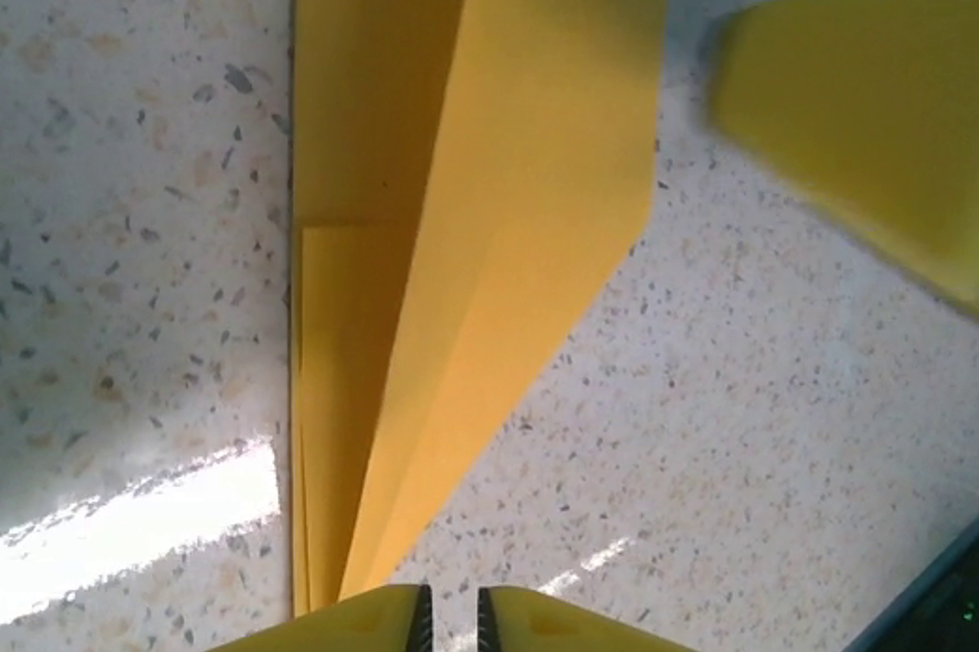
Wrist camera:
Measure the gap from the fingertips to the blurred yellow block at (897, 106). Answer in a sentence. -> The gap from the gripper tips to the blurred yellow block at (897, 106) is around 77mm.
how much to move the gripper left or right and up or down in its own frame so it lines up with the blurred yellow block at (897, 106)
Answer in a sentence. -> The in-plane displacement from the gripper axis to the blurred yellow block at (897, 106) amounts to 46mm to the right and 61mm up.
